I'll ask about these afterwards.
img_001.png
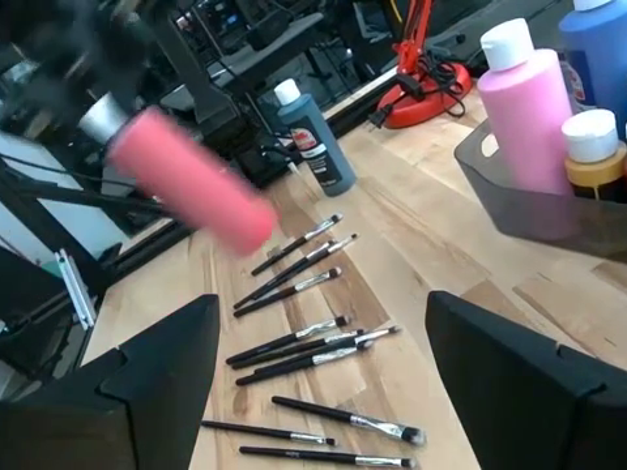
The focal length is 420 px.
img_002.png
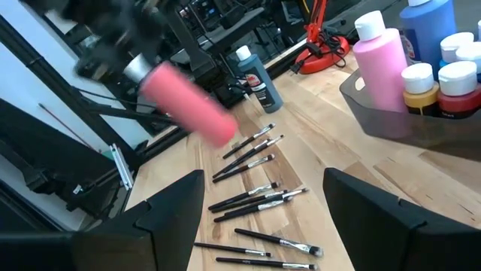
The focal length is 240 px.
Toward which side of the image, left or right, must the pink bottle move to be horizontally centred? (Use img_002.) Left.
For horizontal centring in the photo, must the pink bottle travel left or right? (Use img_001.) Left.
